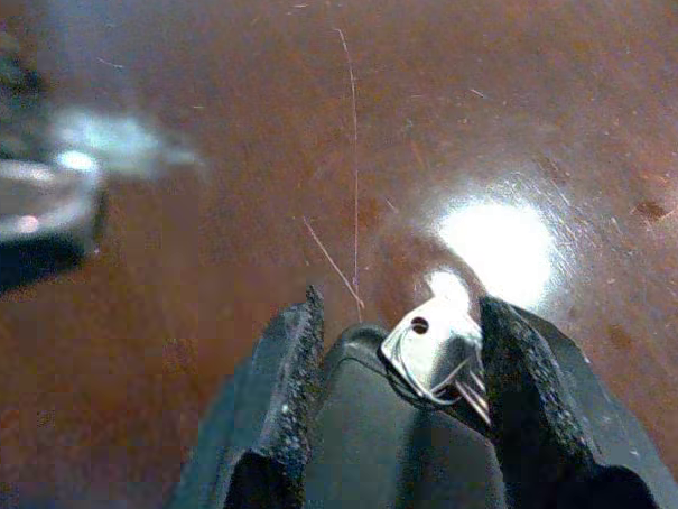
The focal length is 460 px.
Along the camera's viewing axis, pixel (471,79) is 7in out.
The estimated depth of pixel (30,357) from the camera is 5in.
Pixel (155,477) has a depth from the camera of 4in.
